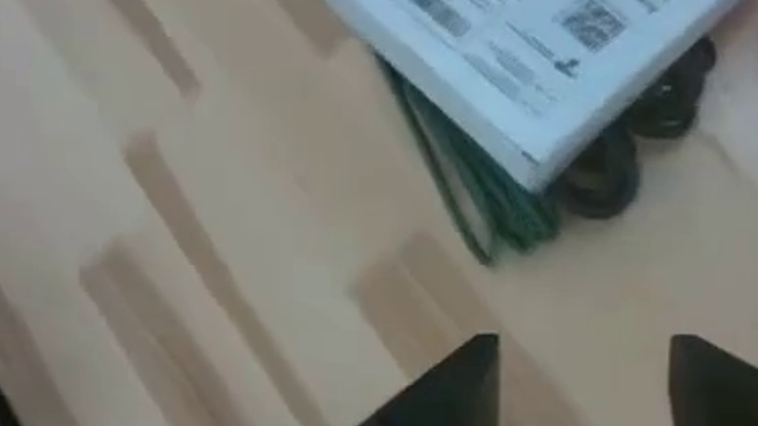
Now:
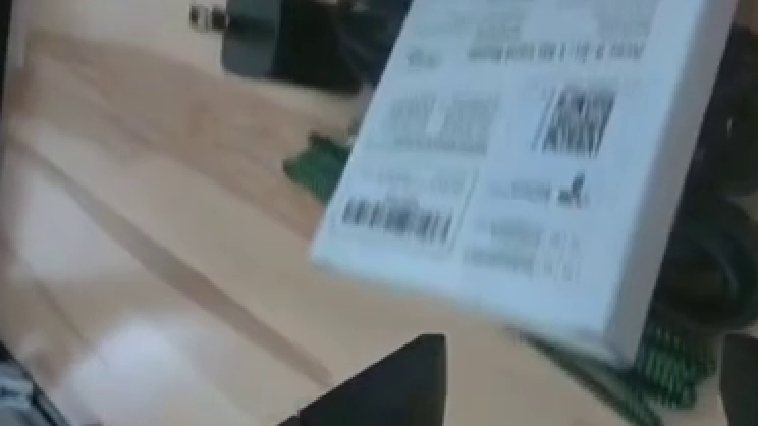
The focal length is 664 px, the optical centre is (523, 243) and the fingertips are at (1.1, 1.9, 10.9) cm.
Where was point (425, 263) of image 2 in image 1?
[430, 40]
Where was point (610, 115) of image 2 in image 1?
[616, 36]
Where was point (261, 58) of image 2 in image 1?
out of view
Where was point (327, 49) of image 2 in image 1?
out of view
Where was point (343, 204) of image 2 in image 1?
out of view
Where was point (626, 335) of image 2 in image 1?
[553, 176]
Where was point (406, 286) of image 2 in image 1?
[404, 46]
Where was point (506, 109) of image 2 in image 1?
out of view
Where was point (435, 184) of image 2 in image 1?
out of view
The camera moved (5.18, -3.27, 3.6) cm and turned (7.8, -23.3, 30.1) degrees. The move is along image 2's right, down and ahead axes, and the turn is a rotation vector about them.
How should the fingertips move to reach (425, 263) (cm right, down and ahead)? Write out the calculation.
In image 1: (430, 40)
Lens distortion: small
With the camera's turn undone = (430, 40) rotated by (-7.8, 23.3, -30.1) degrees = (626, 135)
Shift in x = 626 − 425 = 201 px
Pixels from centre = 626 − 523 = 103 px
Depth = (focal length × move right − pixels from centre × move ahead) ÷ shift = (664 × 5.18 − 103 × 3.6) ÷ 201 = (3439.52 − 370.8) ÷ 201 = 3068.72 ÷ 201 = 15.3 cm
Right of the camera = (x − centre x) × depth ÷ focal length = (425 − 523) × 15.3 ÷ 664 = -2.3 cm
Down from the camera = (y − centre y) × depth ÷ focal length = (263 − 243) × 15.3 ÷ 664 = 0.5 cm
Offset = (right, down, depth) − fingertips = (-2.3, 0.5, 15.3) − (1.1, 1.9, 10.9) = (-3.4, -1.4, 4.4) cm
Between the fingers? no
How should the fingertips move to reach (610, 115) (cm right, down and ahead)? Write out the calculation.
In image 1: (616, 36)
Lens distortion: small
With the camera's turn undone = (616, 36) rotated by (-7.8, 23.3, -30.1) degrees = (791, 18)
Shift in x = 791 − 610 = 181 px
Pixels from centre = 791 − 523 = 268 px
Depth = (focal length × move right − pixels from centre × move ahead) ÷ shift = (664 × 5.18 − 268 × 3.6) ÷ 181 = (3439.52 − 964.8) ÷ 181 = 2474.72 ÷ 181 = 13.7 cm
Right of the camera = (x − centre x) × depth ÷ focal length = (610 − 523) × 13.7 ÷ 664 = 1.8 cm
Down from the camera = (y − centre y) × depth ÷ focal length = (115 − 243) × 13.7 ÷ 664 = -2.6 cm
Offset = (right, down, depth) − fingertips = (1.8, -2.6, 13.7) − (1.1, 1.9, 10.9) = (0.7, -4.5, 2.8) cm
Between the fingers? no
